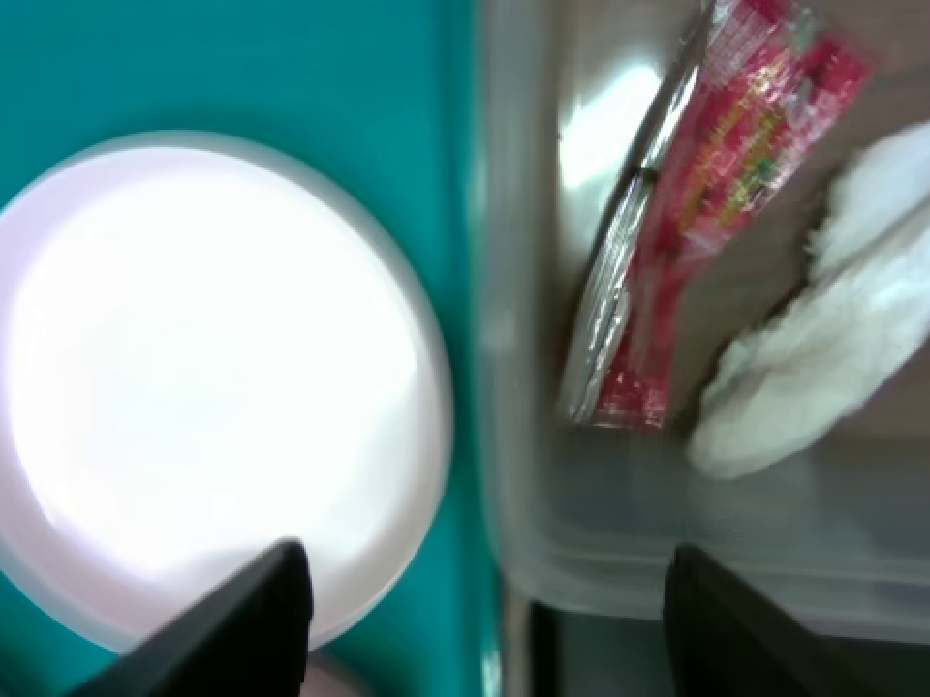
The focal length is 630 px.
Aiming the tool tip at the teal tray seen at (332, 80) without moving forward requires 52 mm to the left and 65 mm up.
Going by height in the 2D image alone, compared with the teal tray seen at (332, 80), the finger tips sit lower.
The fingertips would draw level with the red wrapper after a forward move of 120 mm.
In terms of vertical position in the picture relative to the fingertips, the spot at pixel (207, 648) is further down.
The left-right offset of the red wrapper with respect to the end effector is 84 mm to the right.
